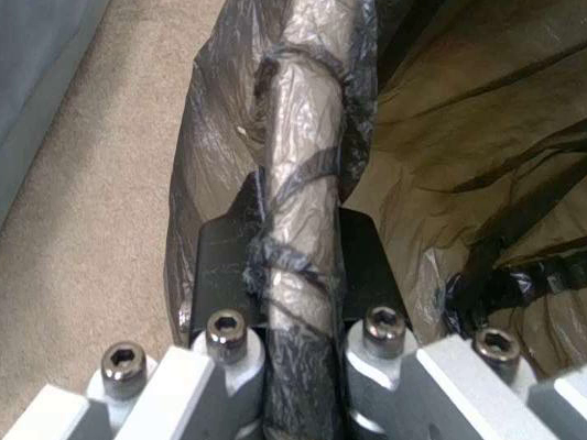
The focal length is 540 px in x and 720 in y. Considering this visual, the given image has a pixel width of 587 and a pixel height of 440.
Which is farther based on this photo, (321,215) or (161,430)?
(321,215)

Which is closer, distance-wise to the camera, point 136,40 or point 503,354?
point 503,354

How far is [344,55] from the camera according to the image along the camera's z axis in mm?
112

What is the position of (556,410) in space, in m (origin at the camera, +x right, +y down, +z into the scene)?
(0.039, 0.021, 0.086)

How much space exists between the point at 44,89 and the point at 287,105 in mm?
636

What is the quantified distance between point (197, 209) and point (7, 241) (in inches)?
20.64

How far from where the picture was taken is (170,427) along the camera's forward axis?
0.079m

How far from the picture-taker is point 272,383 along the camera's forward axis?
10.1 centimetres

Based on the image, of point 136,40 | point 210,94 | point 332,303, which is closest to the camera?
point 332,303

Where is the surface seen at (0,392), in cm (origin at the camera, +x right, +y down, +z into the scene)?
(-28.9, 12.8, 51.3)

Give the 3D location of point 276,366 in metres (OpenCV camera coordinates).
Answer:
(-0.003, 0.020, 0.101)

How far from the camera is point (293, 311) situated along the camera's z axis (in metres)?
0.102

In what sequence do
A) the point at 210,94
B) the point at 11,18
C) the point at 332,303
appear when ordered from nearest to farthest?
the point at 332,303
the point at 210,94
the point at 11,18

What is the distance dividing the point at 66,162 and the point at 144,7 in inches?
10.11

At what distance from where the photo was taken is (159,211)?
2.017 feet

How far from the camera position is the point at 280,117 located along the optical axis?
111 mm

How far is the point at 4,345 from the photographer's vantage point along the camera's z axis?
53.8 centimetres

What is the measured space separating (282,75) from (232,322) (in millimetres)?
40

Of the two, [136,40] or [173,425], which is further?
[136,40]

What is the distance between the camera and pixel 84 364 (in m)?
0.523

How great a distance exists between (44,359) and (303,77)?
50.4cm

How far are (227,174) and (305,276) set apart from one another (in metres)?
0.066

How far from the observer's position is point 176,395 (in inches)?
3.28
